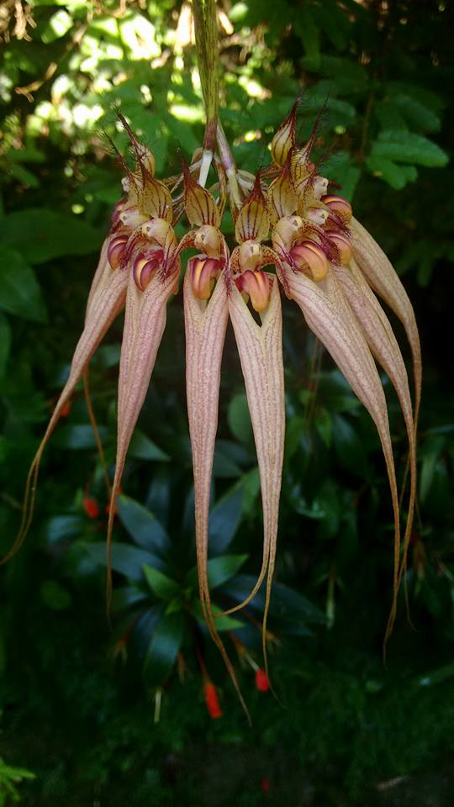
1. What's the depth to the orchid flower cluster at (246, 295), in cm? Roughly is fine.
Around 30 cm.
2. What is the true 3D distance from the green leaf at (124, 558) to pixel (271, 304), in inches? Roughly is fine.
Looks like 16 in.
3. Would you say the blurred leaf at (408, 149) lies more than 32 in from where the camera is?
nope
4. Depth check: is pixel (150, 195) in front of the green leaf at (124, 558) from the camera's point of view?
yep
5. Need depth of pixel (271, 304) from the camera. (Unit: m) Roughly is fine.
Estimated at 0.29 m.
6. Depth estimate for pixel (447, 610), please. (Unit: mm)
Roughly 763 mm.
